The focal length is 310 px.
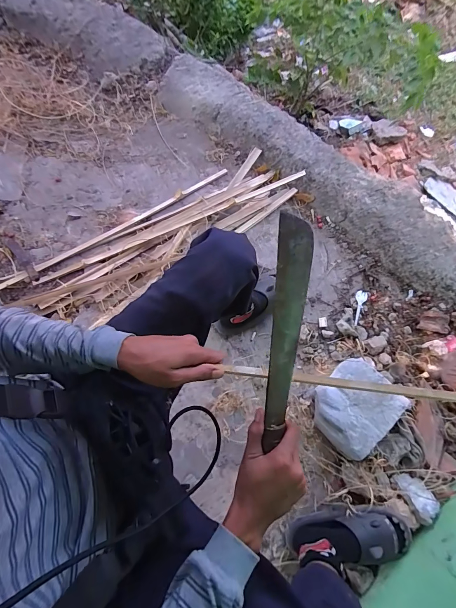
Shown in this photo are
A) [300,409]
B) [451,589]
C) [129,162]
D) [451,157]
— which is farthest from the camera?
[451,157]

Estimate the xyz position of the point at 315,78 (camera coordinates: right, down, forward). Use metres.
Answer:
(0.501, -1.290, 1.757)

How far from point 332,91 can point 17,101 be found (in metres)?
1.849

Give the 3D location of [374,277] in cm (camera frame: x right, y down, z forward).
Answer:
(52.7, -9.6, 110.7)

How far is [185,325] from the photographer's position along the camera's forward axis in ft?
1.698

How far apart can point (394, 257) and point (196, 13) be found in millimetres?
2033

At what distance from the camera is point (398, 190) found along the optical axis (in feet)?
3.795

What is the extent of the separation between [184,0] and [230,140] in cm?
142.2

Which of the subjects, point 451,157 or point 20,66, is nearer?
point 20,66

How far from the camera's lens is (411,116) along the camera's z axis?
2.045m

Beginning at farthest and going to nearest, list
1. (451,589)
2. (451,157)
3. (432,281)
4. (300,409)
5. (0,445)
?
1. (451,157)
2. (432,281)
3. (300,409)
4. (451,589)
5. (0,445)

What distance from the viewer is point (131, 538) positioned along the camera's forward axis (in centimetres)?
32.2

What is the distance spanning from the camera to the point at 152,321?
0.513 m

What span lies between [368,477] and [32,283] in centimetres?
117.4

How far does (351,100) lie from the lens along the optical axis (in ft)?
6.758

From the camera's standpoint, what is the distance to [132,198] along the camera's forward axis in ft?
3.913

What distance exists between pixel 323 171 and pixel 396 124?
1.231 m

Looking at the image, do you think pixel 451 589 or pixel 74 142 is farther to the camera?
pixel 74 142

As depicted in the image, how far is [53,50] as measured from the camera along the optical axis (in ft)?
4.771

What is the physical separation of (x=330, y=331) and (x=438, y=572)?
62.3 cm

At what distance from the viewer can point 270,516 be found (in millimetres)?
398

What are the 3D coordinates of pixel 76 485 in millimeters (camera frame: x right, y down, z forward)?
(-211, 252, 427)
